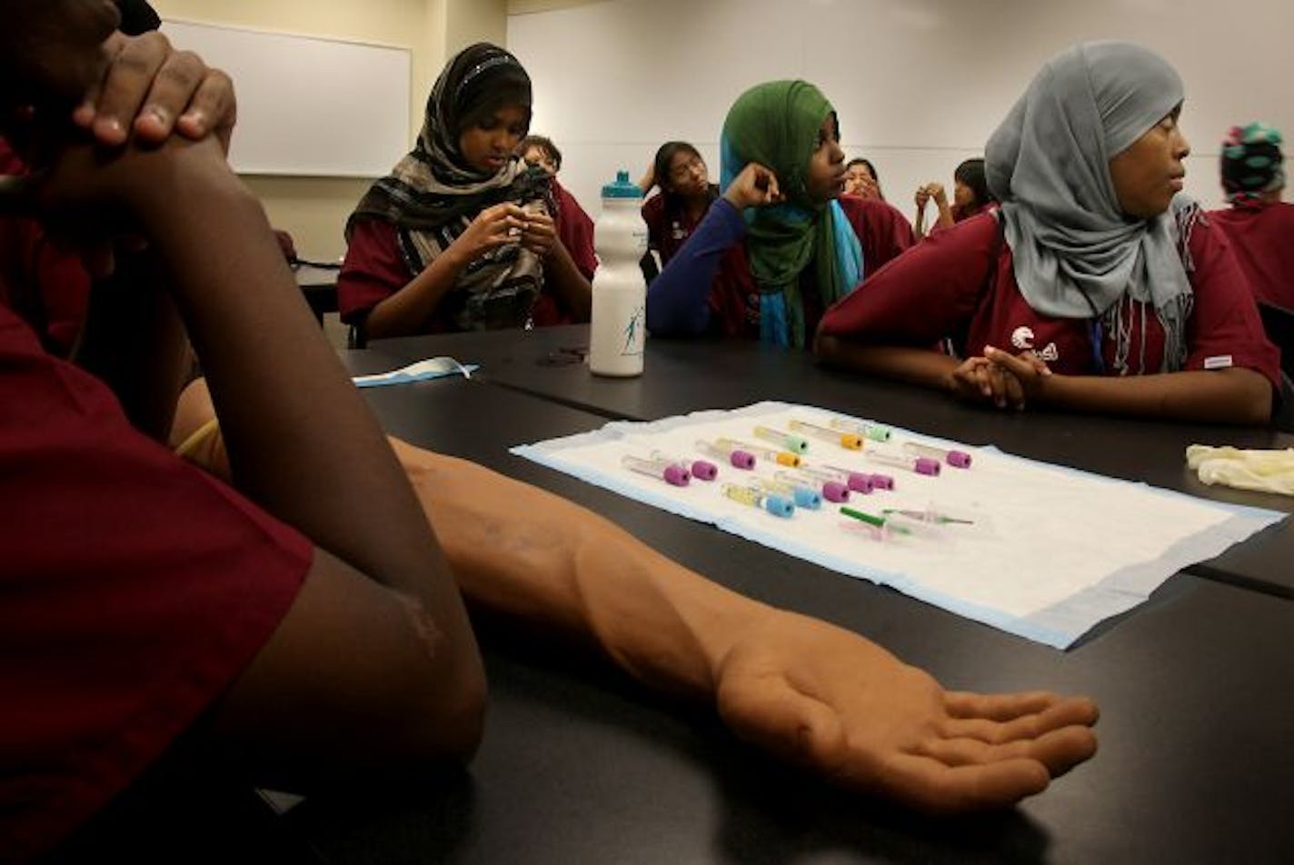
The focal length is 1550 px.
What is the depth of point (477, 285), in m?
2.273
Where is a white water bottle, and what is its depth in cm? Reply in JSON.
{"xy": [620, 282], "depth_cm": 168.2}
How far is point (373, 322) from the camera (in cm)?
218.9
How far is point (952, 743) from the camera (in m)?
0.891
